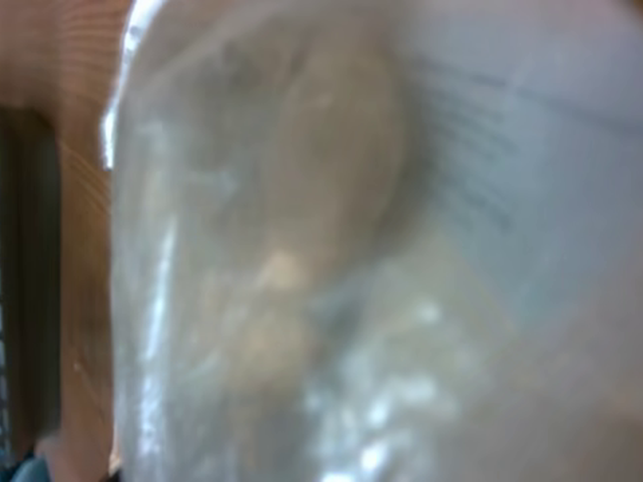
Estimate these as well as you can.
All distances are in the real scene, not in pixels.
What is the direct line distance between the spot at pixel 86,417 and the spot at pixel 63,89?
Estimated: 24.8 centimetres.
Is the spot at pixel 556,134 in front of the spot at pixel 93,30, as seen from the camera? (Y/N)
Y
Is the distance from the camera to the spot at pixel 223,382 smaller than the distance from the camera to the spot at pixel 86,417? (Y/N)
Y
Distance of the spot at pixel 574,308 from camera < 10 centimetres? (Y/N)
Y
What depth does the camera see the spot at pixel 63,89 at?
Somewhere near 30.9 centimetres.
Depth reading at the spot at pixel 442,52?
I'd say 9.1 centimetres.
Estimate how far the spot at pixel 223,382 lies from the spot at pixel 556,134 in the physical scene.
Roughly 13.5 centimetres in a straight line.
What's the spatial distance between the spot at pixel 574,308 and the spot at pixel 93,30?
Roughly 28.3 centimetres in a straight line.
